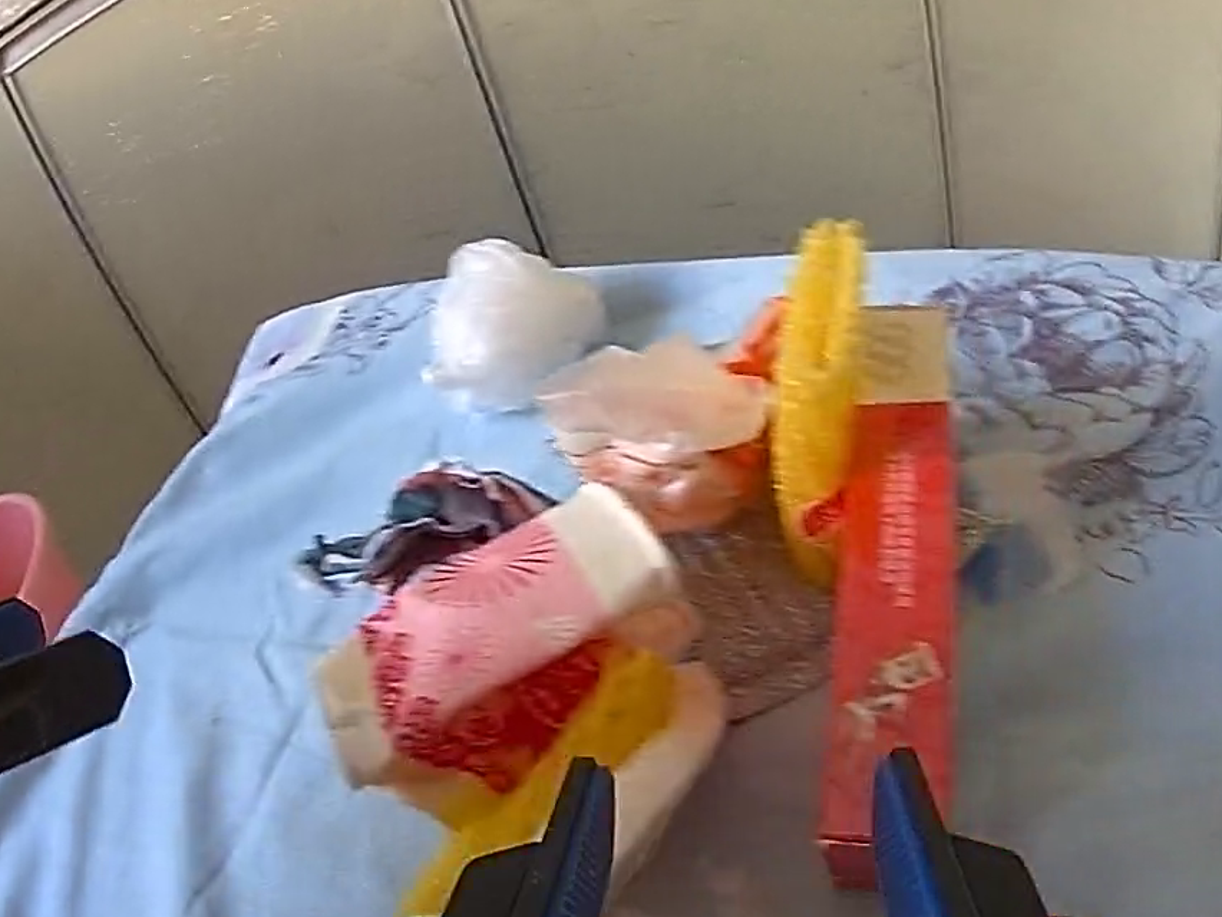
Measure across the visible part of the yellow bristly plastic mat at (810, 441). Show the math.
Actual size: about 8.6 cm
Edges: (803, 575), (824, 221)
Apparent size = sqrt((824 - 803)^2 + (575 - 221)^2) = 355 px
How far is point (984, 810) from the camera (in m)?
0.19
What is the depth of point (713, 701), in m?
0.19
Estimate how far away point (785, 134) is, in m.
0.74
